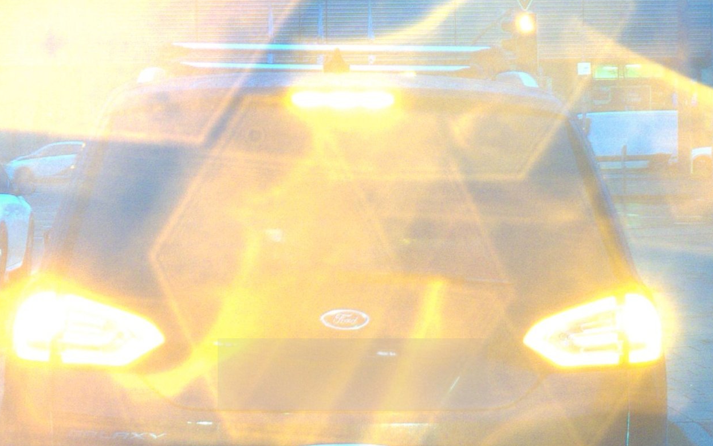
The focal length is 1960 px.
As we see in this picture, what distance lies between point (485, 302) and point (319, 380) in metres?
0.44

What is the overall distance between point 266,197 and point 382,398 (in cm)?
56

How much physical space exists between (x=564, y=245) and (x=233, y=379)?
2.83 feet

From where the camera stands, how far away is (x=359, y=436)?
4704mm

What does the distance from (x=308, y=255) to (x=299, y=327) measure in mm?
173

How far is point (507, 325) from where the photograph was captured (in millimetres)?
4682

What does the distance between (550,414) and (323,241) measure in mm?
686

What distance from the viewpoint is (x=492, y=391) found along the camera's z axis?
15.5 feet

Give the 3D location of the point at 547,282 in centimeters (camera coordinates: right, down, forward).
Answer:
(46, 14, 476)

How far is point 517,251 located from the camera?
4.76 meters

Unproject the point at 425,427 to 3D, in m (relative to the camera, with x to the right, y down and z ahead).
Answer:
(0.16, 0.49, 4.70)

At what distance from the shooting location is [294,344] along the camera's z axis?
4.74m

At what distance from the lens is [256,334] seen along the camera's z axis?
470cm

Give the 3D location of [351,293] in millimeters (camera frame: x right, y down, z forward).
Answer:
(-13, 168, 4733)

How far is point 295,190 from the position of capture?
4.74m

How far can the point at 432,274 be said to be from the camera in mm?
4754

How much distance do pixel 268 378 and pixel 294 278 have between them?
0.25 m

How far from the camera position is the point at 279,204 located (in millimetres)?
4787
